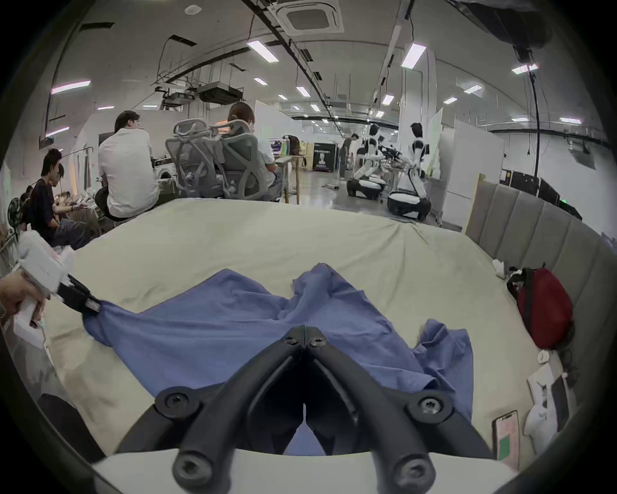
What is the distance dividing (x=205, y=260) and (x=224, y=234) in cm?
17.0

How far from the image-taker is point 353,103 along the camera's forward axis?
5.784 metres

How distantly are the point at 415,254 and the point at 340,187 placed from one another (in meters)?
4.114

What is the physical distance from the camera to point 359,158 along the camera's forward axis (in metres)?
3.473

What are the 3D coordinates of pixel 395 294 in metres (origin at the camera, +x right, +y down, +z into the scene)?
(0.208, 0.112, 0.396)

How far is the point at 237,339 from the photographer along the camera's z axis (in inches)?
10.51

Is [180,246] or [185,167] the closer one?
[180,246]

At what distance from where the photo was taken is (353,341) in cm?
26.8

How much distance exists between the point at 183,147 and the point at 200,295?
1645mm

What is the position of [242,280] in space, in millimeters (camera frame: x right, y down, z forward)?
(-150, 75, 392)

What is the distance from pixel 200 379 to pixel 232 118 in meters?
1.412

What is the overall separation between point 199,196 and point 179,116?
682.0cm

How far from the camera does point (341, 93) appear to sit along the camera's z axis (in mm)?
5579

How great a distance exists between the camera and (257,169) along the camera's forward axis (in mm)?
1280

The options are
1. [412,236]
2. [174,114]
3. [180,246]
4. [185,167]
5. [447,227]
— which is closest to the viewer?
[180,246]

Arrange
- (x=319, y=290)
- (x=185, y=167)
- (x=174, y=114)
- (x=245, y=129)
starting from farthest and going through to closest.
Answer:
(x=174, y=114) > (x=185, y=167) > (x=245, y=129) > (x=319, y=290)

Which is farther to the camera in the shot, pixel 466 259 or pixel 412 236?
pixel 412 236

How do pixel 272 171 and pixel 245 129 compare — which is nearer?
pixel 245 129

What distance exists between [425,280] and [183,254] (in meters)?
0.729

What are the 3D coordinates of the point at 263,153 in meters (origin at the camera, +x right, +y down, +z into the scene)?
(-0.330, -0.681, 1.191)

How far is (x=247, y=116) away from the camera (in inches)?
41.00

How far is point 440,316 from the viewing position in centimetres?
32.7

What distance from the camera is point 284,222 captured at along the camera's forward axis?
759mm
